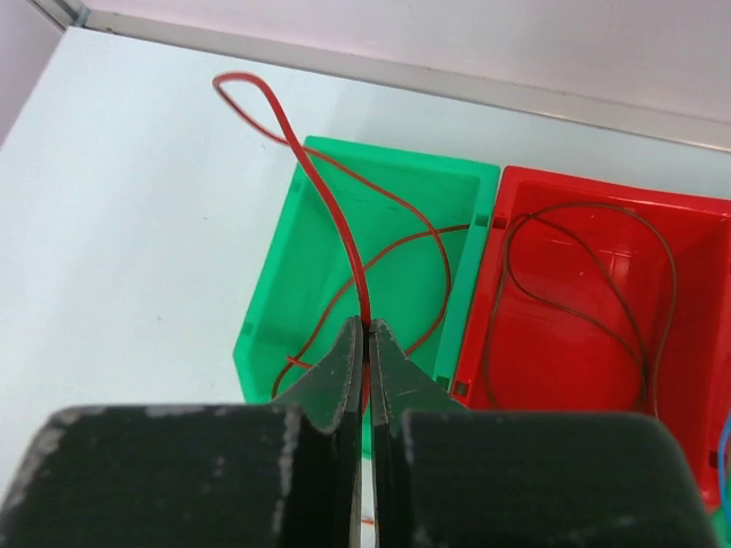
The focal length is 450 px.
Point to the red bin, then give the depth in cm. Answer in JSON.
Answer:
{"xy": [571, 308], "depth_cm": 29.0}

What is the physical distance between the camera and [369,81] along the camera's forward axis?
0.385 metres

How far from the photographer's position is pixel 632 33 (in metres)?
0.280

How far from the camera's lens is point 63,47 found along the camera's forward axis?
46.6cm

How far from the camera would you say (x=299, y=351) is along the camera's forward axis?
1.002ft

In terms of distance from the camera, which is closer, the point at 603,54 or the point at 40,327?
the point at 603,54

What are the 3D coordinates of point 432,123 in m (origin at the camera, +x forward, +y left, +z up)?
(0.355, -0.049, 0.122)

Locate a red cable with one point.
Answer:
(326, 188)

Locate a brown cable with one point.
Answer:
(508,246)

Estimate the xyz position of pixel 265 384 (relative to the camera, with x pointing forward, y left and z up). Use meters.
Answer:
(0.271, 0.064, -0.065)

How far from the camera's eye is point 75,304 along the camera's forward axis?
14.86 inches

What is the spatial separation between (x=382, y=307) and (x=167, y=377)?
17.5cm

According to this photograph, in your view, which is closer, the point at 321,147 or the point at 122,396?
the point at 321,147

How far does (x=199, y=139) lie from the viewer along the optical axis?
1.303ft

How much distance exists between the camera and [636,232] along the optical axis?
0.830 ft

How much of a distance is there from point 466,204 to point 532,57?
13.9 centimetres

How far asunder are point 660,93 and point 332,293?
27.6 cm

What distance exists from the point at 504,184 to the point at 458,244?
8.0 cm

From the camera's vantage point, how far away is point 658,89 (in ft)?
1.032

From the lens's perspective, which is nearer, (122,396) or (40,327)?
(122,396)
